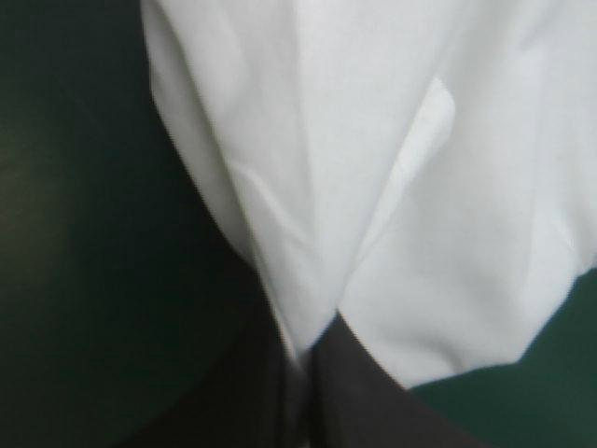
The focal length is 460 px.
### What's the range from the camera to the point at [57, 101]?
0.119 m

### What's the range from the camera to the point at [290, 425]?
0.092 m

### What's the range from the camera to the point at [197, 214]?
0.134 m

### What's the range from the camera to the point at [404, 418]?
0.065 m

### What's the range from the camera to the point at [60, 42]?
0.116 m

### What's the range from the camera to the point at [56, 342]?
0.137 m

